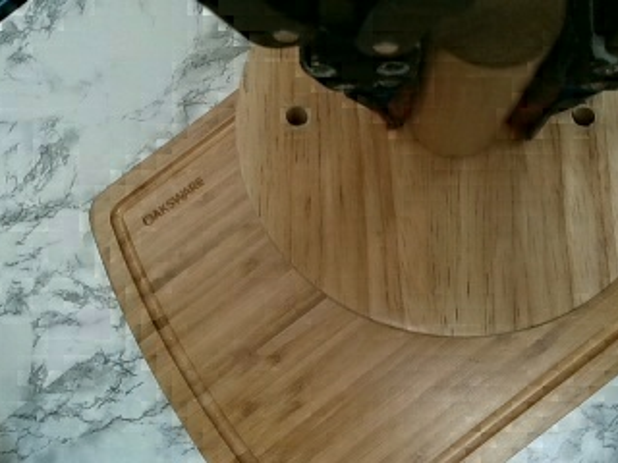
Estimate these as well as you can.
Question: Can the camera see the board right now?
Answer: Yes.

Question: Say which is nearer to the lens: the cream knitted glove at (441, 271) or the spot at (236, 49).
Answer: Not visible.

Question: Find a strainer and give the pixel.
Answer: Not in the image.

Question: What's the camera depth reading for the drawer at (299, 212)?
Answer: No drawer in this image.

